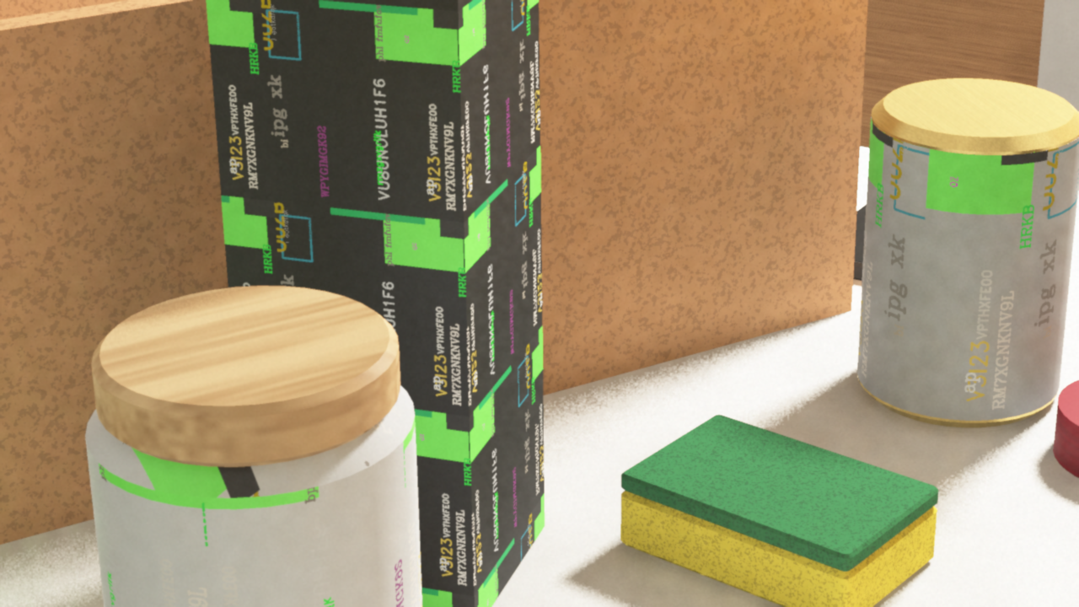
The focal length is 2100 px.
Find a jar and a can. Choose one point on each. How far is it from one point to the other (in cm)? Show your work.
Jar: pixel (254, 454), depth ≈ 45.9 cm
Can: pixel (968, 250), depth ≈ 72.2 cm
Difference across the image ≈ 21.6 cm
Depth difference = 72.2 - 45.9 = 26.3 cm
Total distance = sqrt(difference across the image^2 + depth difference^2) = sqrt(21.6^2 + 26.3^2) = 34.0 cm
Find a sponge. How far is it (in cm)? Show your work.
Location: (778, 516)
Edges: (628, 469), (921, 566)
Apparent size = sqrt((921 - 628)^2 + (566 - 469)^2) = 309 px
Actual size ≈ 9.7 cm
Distance from the camera = focal length * actual size / apparent size = 2100 * 9.7 / 309 = 65.9 cm
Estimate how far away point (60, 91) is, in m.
0.64
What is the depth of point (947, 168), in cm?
71.3
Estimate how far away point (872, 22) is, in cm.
401.0
